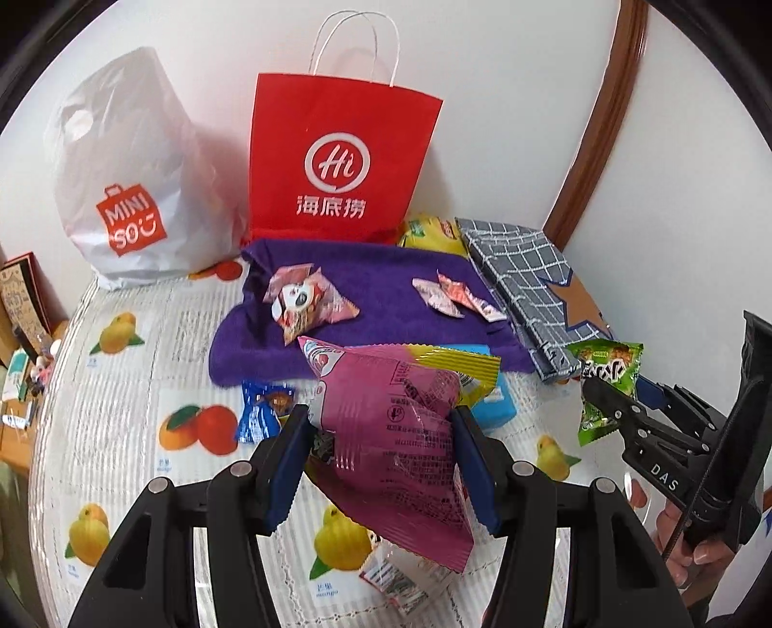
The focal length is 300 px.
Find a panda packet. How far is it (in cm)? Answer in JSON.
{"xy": [304, 297], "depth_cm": 29.6}
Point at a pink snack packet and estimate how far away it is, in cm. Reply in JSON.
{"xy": [390, 467], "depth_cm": 9.6}
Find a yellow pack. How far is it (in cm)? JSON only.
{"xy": [424, 232], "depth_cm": 47.9}
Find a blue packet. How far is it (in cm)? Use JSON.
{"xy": [494, 410], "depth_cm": 25.2}
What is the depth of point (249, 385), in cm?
25.8
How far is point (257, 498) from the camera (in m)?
0.07
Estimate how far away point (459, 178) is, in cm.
51.7
